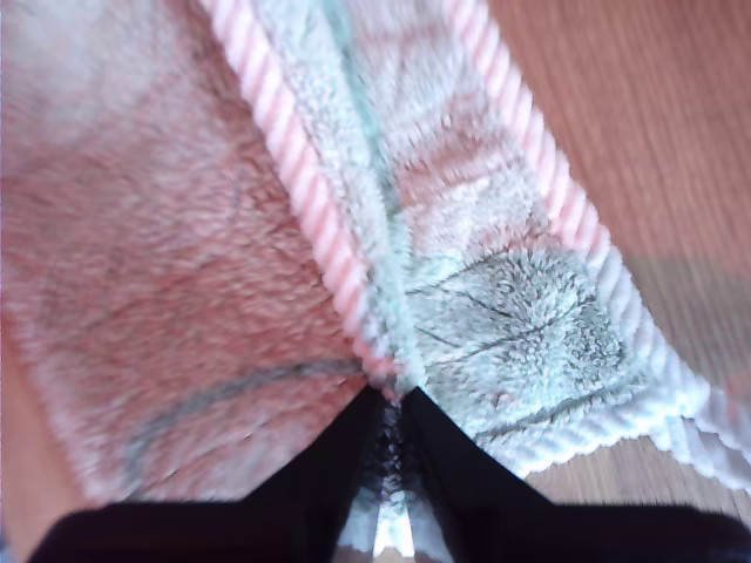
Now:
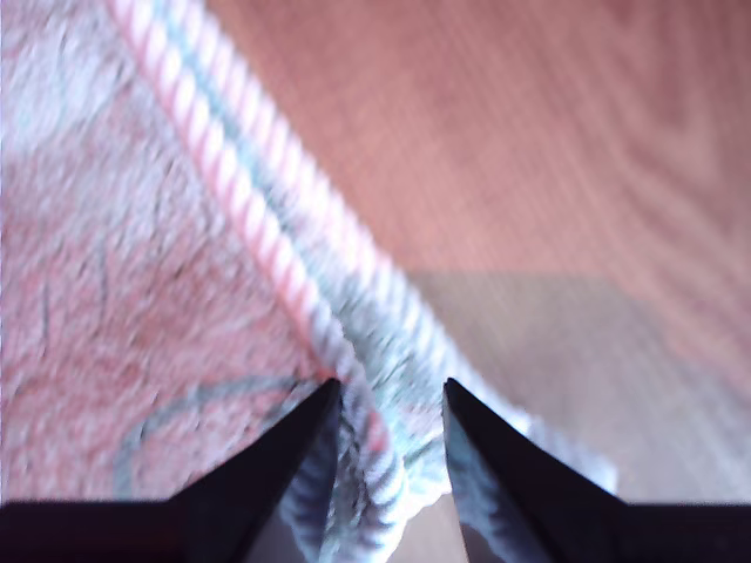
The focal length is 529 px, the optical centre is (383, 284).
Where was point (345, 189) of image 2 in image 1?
[550, 104]
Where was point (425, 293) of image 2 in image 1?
[619, 231]
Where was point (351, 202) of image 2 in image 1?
[554, 119]
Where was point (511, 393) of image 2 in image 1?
[696, 354]
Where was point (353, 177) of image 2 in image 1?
[561, 92]
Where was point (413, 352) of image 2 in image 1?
[595, 293]
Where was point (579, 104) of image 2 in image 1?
out of view
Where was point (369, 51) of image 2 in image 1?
out of view
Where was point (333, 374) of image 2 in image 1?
on the gripper
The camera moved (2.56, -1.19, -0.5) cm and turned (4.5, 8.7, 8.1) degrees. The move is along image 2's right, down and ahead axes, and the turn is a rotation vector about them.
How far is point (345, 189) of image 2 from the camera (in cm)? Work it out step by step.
In image 1: (550, 104)
Lens distortion: small
With the camera's turn undone = (550, 104) rotated by (-4.5, -8.7, -8.1) degrees = (440, 139)
Parallax in x = 440 - 345 = 95 px
Pixels from centre = 440 - 383 = 57 px
Depth = (focal length · move right - pixels from centre · move ahead) / parallax = (529 · 2.56 - 57 · (-0.5)) / 95 = (1354.24 - (-28.5)) / 95 = 1382.74 / 95 = 14.6 cm
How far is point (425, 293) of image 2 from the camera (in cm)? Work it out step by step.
In image 1: (619, 231)
Lens distortion: small
With the camera's turn undone = (619, 231) rotated by (-4.5, -8.7, -8.1) degrees = (521, 249)
Parallax in x = 521 - 425 = 96 px
Pixels from centre = 521 - 383 = 138 px
Depth = (focal length · move right - pixels from centre · move ahead) / parallax = (529 · 2.56 - 138 · (-0.5)) / 96 = (1354.24 - (-69)) / 96 = 1423.24 / 96 = 14.8 cm
